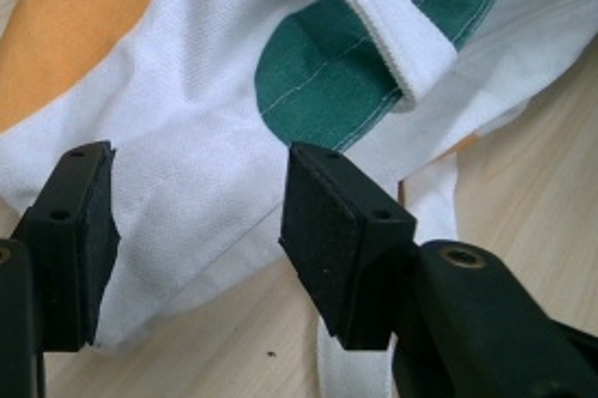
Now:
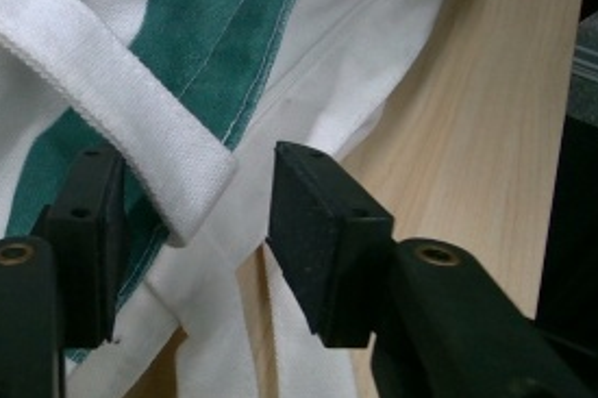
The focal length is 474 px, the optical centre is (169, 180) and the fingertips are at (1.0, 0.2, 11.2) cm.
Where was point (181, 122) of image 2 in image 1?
[413, 17]
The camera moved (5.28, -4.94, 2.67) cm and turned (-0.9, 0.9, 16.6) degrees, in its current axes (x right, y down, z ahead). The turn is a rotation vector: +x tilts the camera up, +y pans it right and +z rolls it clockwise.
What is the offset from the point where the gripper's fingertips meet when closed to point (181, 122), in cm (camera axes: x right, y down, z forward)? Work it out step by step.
Same point in image 1: (413, 17)
Lens distortion: small
Without the rotation = (413, 17) rotated by (0.9, -0.9, -16.6) degrees = (348, -52)
Parallax in y = -52 - 122 = -174 px
Pixels from centre = -52 - 180 = -232 px
Depth = (focal length * move down - pixels from centre * move ahead) / parallax = (474 * (-4.94) - (-232) * 2.67) / (-174) = (-2341.56 - (-619.44)) / (-174) = -1722.12 / (-174) = 9.9 cm
Right of the camera = (x - centre x) * depth / focal length = (181 - 169) * 9.9 / 474 = 0.3 cm
Down from the camera = (y - centre y) * depth / focal length = (122 - 180) * 9.9 / 474 = -1.2 cm
From the fingertips = (right, down, depth) - fingertips = (0.3, -1.2, 9.9) - (1.0, 0.2, 11.2) = (-0.7, -1.4, -1.3) cm
Between the fingers? maybe
